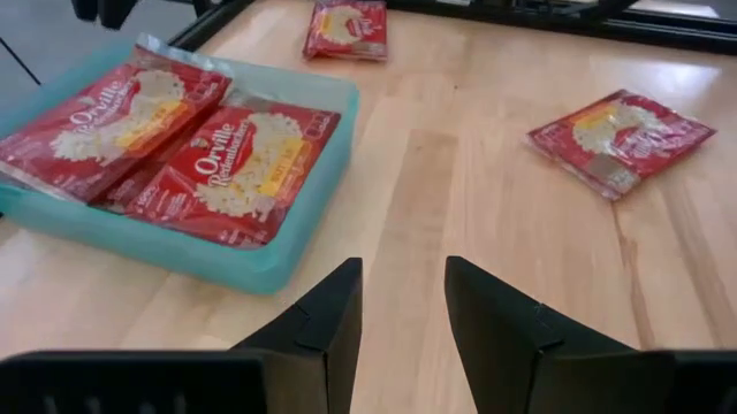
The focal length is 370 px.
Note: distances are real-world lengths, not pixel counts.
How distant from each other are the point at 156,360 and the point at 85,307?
0.938ft

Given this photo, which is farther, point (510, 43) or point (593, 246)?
point (510, 43)

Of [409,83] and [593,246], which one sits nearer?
[593,246]

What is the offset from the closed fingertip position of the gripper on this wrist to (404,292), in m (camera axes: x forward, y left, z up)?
(0.157, -0.014, -0.039)

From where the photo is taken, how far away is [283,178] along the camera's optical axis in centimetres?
28.1

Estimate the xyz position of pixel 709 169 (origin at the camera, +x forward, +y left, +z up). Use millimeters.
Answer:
(357, -327, 40)

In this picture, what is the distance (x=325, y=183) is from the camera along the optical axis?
0.938 feet

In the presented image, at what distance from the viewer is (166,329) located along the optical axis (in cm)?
24.6

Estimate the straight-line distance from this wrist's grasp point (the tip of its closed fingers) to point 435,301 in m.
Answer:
0.163

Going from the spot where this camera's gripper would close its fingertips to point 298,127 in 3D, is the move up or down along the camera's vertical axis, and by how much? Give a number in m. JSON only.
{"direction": "up", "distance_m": 0.090}

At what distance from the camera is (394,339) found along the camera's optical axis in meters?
0.245

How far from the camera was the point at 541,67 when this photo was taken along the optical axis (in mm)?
472

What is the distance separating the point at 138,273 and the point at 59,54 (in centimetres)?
259.3

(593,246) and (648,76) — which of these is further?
(648,76)

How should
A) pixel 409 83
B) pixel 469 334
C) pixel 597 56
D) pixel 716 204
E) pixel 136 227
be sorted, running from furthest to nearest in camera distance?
pixel 597 56, pixel 409 83, pixel 716 204, pixel 136 227, pixel 469 334

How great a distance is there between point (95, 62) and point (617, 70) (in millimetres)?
584

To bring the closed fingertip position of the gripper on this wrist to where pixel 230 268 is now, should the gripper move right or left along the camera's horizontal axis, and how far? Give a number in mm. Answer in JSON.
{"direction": "left", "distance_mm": 98}

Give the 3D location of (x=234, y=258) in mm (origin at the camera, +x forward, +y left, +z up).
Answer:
(219, 81, -28)

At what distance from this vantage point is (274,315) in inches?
10.00

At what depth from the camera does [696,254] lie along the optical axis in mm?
293

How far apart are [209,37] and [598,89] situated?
1.639ft

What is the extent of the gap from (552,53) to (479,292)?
52.2cm

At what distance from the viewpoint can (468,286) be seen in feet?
0.275

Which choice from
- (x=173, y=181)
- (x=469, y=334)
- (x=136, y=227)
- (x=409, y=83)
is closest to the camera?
(x=469, y=334)

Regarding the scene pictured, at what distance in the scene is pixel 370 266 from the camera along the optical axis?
0.280m

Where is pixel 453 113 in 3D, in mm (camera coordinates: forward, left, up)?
(405, -89, 106)

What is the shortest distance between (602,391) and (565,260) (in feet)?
0.895
